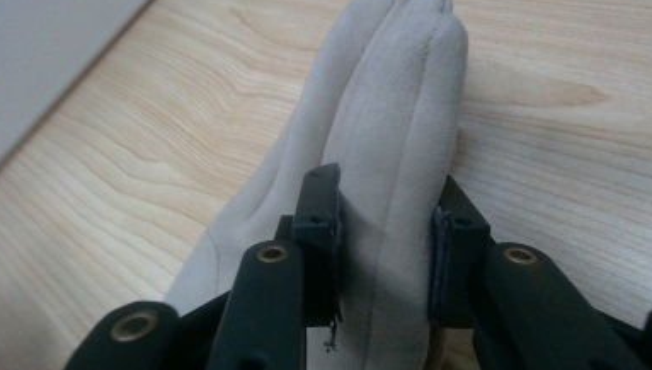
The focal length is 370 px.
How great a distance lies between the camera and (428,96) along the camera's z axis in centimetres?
8.5

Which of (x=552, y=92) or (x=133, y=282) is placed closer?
(x=552, y=92)

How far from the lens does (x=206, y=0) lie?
0.748 feet

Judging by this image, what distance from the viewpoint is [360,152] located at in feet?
0.295

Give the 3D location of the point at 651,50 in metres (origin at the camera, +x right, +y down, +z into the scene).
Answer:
(0.112, -0.046, 0.122)

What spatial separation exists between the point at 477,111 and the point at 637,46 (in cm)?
5.8

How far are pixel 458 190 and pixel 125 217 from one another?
150 mm

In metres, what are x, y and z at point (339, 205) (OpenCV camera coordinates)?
(0.003, 0.005, 0.088)

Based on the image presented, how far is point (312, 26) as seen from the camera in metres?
0.185

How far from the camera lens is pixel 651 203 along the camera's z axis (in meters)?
0.103

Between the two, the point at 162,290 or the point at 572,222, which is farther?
the point at 162,290

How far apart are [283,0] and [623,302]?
0.652ft

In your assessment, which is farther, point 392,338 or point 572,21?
point 572,21

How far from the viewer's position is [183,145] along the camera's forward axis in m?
0.179

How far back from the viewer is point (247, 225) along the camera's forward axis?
5.32 inches

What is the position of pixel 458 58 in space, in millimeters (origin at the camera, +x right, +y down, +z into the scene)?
(31, -29, 84)

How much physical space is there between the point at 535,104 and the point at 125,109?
202 mm

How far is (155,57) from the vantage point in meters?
0.220

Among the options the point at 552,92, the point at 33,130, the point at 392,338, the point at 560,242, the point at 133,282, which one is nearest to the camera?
the point at 392,338

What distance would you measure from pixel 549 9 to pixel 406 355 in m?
0.143

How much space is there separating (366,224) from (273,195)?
5.9 cm

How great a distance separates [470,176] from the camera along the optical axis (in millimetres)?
125

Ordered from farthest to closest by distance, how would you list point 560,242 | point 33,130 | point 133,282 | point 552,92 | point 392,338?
point 33,130 > point 133,282 > point 552,92 > point 560,242 > point 392,338
